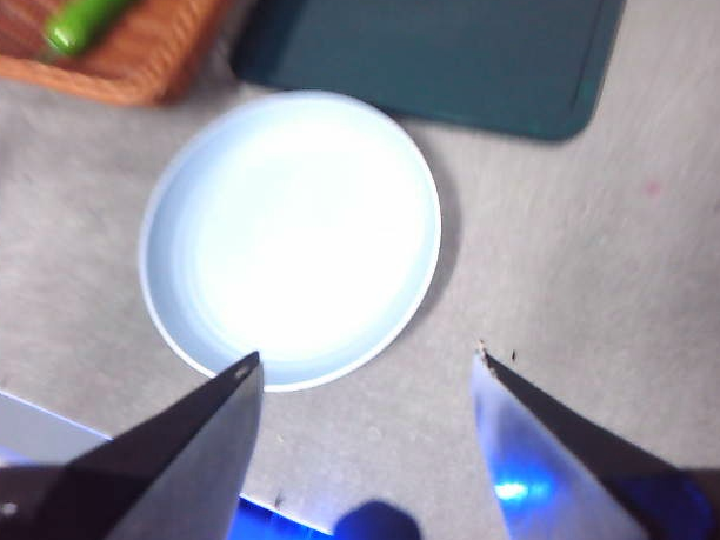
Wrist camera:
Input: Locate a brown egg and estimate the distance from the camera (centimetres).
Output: There isn't a brown egg in this view.
Input: Can you see the dark green tray? Reply YES or NO.
Output: YES.
Input: What's the range from the camera to pixel (445,65)?
Output: Approx. 36.8 centimetres.
